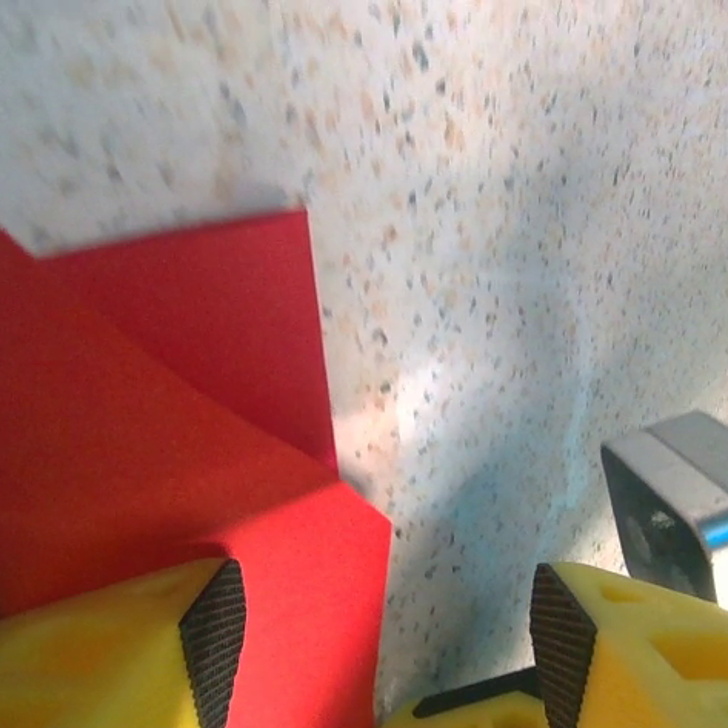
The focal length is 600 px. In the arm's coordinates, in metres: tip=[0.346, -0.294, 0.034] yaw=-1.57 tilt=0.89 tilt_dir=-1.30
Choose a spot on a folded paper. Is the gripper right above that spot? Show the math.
Folded paper: at (119, 417)
Where the gripper would land: (307, 546)
Offset right in the picture ≈ -0.030 m
Offset up in the picture ≈ 0.032 m
Picture right, in the arm's axes = (cos(yaw), sin(yaw)) = (cos(-1.57), sin(-1.57)) = (0.001, -1.000)
Picture up, in the arm's axes = (-sin(yaw), cos(yaw)) = (1.000, 0.001)
Move = offset right × picture right + offset up × picture up = -0.030 × (0.001, -1.000) + 0.032 × (1.000, 0.001) = (0.032, 0.030) m
New position = tip + move = (0.346, -0.294) + (0.032, 0.030) = (0.378, -0.264) m
Distance to move = √(0.032² + 0.030²) = 0.044 m
Lined up (within 0.02 m)? 0.044 ≥ 0.02, so no
